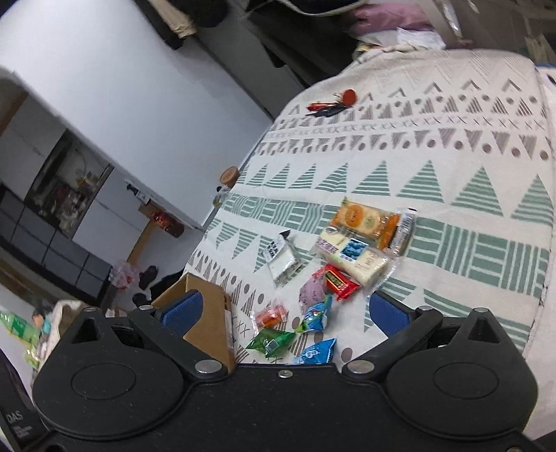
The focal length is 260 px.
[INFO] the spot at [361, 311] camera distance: 28.1 cm.
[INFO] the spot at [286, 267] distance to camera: 39.0 cm.
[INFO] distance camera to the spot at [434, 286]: 24.0 cm.
